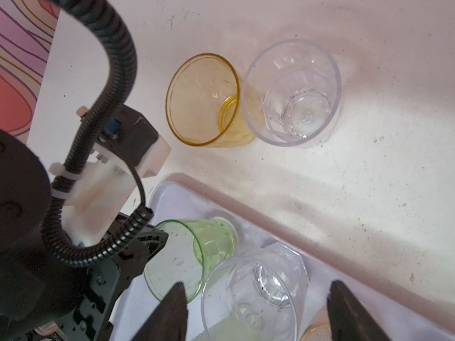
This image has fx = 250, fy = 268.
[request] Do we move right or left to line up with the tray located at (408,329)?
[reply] My answer: right.
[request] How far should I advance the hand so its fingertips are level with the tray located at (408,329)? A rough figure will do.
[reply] The tray located at (408,329) is 3 in ahead.
